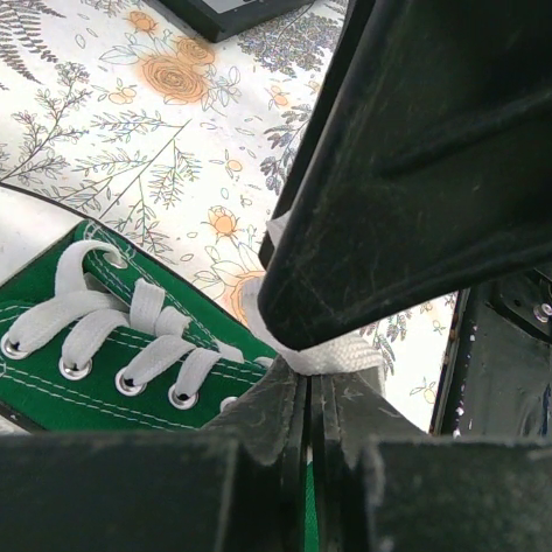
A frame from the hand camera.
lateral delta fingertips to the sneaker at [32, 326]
Left by 0.088 m.

